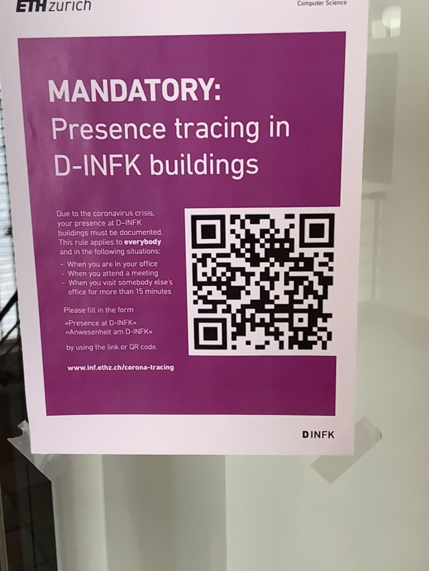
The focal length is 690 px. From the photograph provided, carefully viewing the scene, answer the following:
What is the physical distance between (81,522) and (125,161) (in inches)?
28.0

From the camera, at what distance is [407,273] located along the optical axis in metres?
0.90

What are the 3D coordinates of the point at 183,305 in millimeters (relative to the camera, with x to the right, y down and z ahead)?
(-19, 12, 426)

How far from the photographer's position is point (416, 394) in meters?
0.94

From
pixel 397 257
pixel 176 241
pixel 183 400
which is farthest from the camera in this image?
pixel 397 257

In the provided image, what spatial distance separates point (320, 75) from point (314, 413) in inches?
8.3

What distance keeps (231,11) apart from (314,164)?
10 centimetres

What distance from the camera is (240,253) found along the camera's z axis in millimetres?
417

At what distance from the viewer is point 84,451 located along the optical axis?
1.53 ft

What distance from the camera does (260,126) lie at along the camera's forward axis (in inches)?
15.5

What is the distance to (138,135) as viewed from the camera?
1.31 feet

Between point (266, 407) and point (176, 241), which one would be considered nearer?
point (176, 241)

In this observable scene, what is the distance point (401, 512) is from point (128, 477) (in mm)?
390

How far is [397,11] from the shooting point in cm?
84

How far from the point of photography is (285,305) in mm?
423

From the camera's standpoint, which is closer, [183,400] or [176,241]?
[176,241]

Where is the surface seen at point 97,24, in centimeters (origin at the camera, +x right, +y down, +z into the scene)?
(-7, -15, 38)

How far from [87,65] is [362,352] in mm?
669

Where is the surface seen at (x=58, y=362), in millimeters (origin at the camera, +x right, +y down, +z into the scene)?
(-99, 49, 441)

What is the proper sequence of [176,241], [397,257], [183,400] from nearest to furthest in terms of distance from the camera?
[176,241] → [183,400] → [397,257]

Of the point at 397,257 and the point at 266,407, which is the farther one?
the point at 397,257

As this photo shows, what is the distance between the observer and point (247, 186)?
1.32 feet

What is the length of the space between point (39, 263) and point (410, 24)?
621 millimetres
